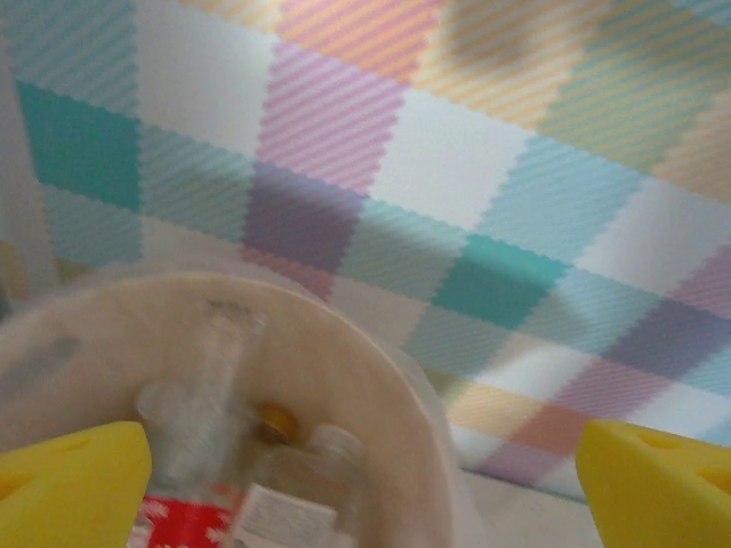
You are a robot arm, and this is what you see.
Input: How far is the bottle at [303, 497] from my fingertips (cm)? Roughly is fine. Digits only.
Output: 22
